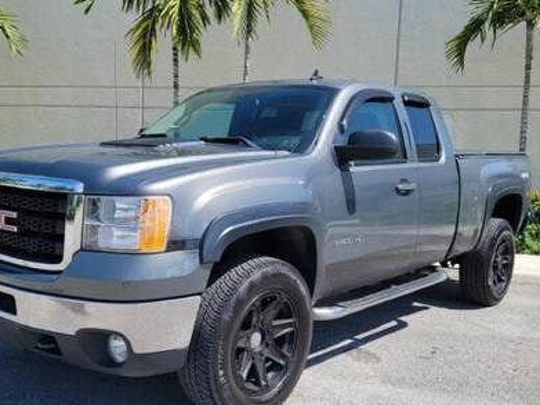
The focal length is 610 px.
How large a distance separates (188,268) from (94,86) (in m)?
10.6

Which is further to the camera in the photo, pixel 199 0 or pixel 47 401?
pixel 199 0

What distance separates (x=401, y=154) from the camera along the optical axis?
14.9ft

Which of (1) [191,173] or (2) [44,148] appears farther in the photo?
(2) [44,148]

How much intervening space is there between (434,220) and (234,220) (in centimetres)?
221

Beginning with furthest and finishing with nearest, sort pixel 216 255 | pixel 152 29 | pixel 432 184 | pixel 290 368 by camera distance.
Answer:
pixel 152 29, pixel 432 184, pixel 290 368, pixel 216 255

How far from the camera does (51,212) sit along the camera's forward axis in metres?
2.96

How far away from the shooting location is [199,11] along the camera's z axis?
361 inches

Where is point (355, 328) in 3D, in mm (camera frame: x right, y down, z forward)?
(713, 1051, 5155)

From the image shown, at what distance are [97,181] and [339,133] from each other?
169 centimetres

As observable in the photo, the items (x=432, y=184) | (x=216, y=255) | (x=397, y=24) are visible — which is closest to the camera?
(x=216, y=255)

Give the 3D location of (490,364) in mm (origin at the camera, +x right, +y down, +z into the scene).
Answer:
(1599, 1172, 4517)

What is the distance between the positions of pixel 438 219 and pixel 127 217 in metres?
2.80

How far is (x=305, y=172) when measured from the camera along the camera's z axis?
11.7 ft

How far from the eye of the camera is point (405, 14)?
11277 millimetres

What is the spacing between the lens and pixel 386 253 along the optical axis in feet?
14.0

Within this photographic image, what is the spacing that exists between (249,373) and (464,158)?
2.94 m

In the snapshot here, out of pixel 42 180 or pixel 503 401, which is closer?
pixel 42 180

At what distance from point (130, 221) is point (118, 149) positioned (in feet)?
3.07

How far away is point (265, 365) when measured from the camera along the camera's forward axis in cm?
344

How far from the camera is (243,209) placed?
313cm

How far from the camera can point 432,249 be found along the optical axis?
16.0 ft

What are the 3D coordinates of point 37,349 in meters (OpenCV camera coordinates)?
(-1.16, 0.73, 3.00)
